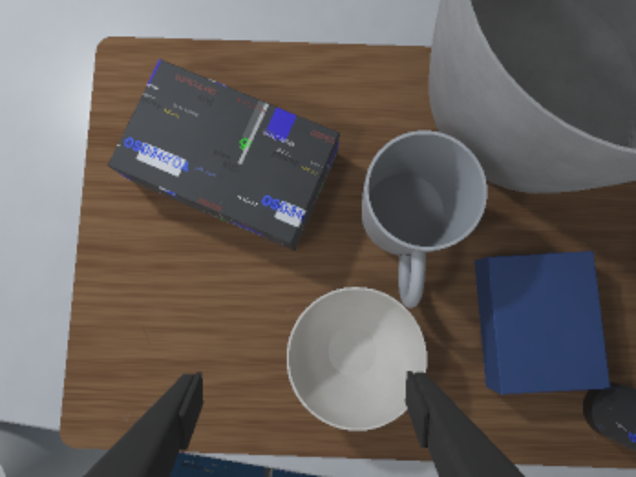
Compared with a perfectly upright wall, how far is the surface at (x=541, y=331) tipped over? 90 degrees
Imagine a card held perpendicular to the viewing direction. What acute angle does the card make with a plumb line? 83 degrees
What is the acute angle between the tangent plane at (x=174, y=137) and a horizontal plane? 0 degrees
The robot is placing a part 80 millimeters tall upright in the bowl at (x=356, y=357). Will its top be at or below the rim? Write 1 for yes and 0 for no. 0
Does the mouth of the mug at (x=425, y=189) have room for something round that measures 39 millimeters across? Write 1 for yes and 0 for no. 1
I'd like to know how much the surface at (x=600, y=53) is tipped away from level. 0 degrees
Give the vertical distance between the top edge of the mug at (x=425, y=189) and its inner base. 95 millimeters
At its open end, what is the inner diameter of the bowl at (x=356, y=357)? 99 millimeters
